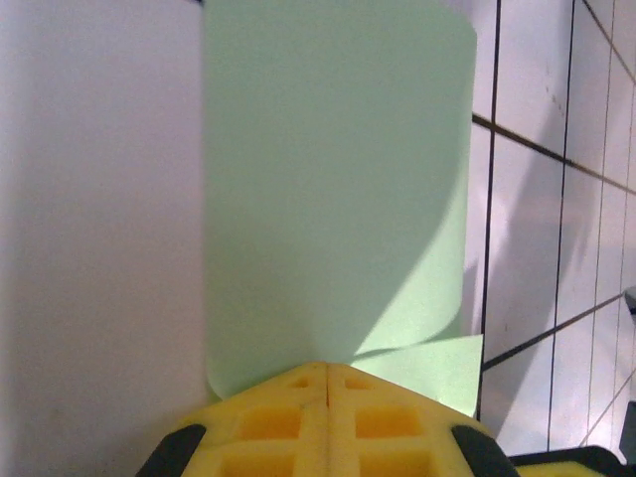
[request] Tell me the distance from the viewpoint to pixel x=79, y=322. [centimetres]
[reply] Somewhere near 6.1 cm.
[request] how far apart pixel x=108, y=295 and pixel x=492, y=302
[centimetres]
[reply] Roughly 15.2 cm.
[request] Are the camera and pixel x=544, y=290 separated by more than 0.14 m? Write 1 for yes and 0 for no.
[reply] 1
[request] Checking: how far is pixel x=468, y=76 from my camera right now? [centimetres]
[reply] Somewhere near 14.3 cm.
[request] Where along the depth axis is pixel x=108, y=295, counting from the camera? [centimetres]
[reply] Approximately 6.4 cm.
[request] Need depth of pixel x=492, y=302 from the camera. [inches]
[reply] Looks like 6.6 in.
